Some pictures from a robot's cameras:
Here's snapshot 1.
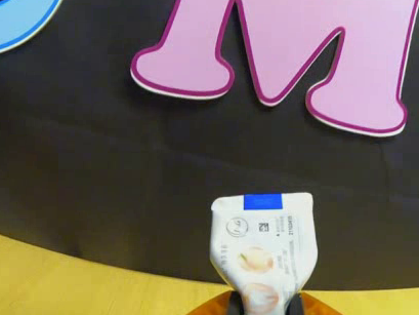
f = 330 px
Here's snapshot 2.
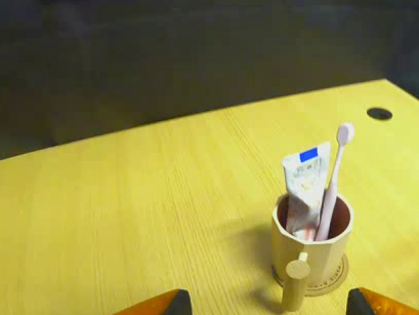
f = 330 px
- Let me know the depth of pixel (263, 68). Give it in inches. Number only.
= 23.2
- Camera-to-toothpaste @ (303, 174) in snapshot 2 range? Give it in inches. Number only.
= 10.7
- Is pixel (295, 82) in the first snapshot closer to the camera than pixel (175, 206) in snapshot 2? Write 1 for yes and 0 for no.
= 1
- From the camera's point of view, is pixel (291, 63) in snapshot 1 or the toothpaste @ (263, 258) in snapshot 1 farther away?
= pixel (291, 63) in snapshot 1
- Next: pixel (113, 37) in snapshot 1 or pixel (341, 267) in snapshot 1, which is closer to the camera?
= pixel (113, 37) in snapshot 1
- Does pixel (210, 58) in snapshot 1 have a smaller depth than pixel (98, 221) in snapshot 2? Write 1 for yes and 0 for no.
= 1
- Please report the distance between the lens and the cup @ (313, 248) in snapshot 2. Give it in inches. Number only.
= 10.9
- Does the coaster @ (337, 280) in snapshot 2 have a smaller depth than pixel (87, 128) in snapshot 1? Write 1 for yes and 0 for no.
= 1
